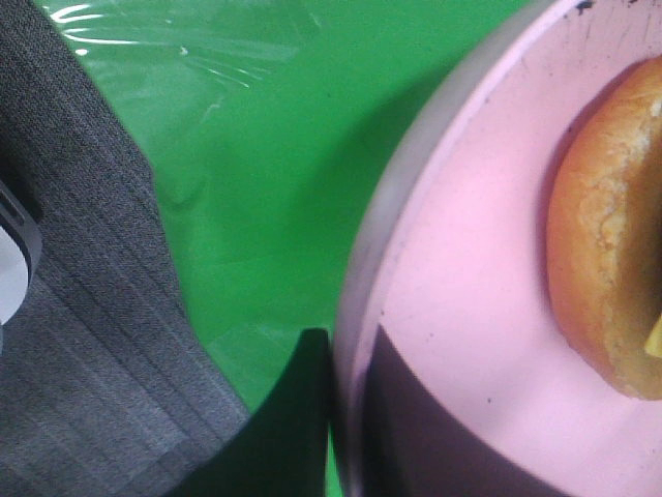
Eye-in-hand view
<question>I need to know which is nearer the camera, the spot at column 433, row 46 or the spot at column 35, row 72.</question>
<answer>The spot at column 433, row 46</answer>
<question>Camera-to-spot at column 193, row 238 range?</question>
<answer>207 millimeters</answer>
<question>Range to the spot at column 279, row 114?</question>
<answer>206 millimeters</answer>
<question>Quick one: the spot at column 208, row 308 nearer the lens than the spot at column 610, row 360? (Y/N)</question>
<answer>N</answer>
<question>Estimate the camera's range to the spot at column 328, row 35.</question>
<answer>204 millimeters</answer>
